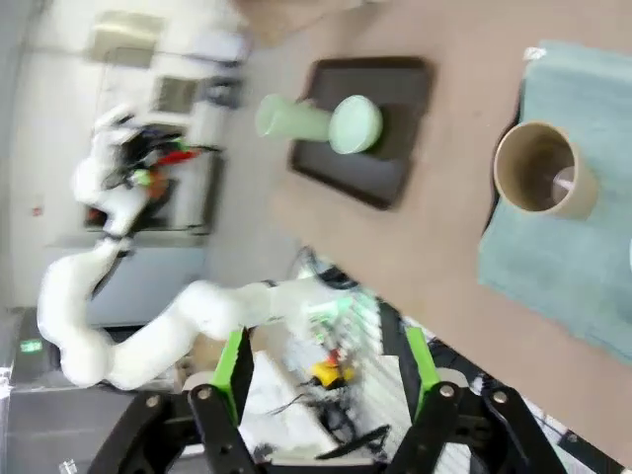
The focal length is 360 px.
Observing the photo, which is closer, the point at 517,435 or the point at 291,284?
the point at 517,435

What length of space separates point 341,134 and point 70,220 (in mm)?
4369

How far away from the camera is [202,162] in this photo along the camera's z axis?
14.587 feet

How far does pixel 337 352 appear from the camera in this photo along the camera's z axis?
94.2 centimetres

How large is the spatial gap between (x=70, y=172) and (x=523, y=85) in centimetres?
462.0

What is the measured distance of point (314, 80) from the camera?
0.846 meters

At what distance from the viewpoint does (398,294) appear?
0.628 meters

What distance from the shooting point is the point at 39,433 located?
2172 millimetres

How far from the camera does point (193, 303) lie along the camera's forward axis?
80.7cm

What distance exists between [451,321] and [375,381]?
407 millimetres

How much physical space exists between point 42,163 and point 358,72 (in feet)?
14.229

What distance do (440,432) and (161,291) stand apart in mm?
4653

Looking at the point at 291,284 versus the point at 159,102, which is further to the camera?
the point at 159,102

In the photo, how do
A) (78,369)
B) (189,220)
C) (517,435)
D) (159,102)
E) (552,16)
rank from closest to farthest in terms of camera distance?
(517,435) < (552,16) < (78,369) < (159,102) < (189,220)

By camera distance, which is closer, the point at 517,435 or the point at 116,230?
the point at 517,435

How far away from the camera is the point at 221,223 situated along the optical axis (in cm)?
398.9

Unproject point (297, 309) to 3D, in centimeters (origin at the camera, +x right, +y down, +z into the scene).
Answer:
(-6.1, 17.2, 93.6)

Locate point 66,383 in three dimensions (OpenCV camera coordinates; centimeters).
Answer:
(-262.7, 143.8, 285.1)

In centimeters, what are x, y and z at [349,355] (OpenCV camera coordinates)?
(7.8, 30.2, 95.0)

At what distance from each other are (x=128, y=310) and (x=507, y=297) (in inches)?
179.27

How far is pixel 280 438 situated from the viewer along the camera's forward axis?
112.8cm

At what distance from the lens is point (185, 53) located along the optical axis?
3.856 m

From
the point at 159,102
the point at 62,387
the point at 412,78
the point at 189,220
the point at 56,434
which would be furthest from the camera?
the point at 189,220
